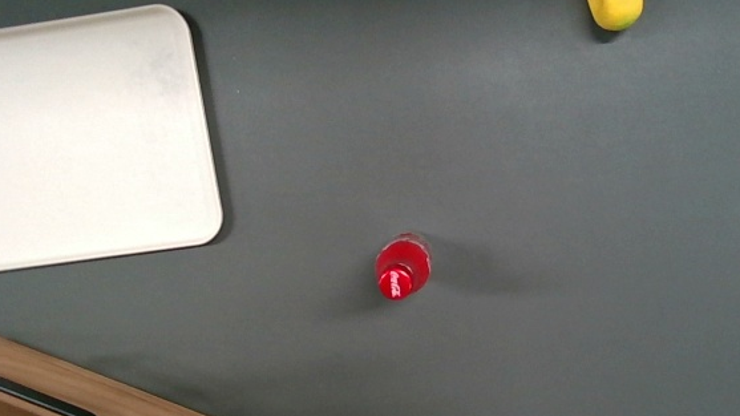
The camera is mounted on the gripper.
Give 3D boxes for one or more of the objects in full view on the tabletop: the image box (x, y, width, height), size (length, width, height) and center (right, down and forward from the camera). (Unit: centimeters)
1. red bottle: [375, 233, 55, 67], [4.7, 3.9, 19.1], [3.5, 4.9, 50.0] cm

